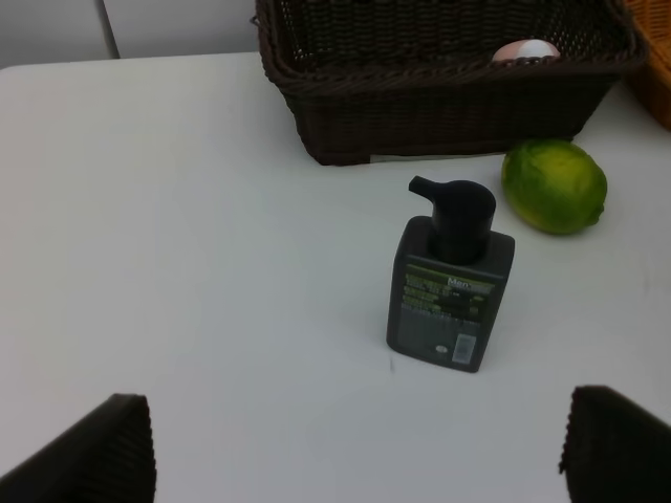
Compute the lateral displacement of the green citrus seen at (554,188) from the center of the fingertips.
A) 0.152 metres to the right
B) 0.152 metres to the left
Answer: A)
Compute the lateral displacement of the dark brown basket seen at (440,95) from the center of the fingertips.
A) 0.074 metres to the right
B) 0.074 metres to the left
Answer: A)
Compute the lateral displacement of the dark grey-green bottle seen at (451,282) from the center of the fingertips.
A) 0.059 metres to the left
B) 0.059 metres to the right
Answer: B)
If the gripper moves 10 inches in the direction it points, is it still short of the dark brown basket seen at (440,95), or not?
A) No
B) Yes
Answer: B)
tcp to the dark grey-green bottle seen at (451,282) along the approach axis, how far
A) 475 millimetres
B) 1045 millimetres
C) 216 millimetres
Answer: C)
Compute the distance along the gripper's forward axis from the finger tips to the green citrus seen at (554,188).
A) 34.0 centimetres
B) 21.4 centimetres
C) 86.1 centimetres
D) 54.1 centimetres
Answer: A)
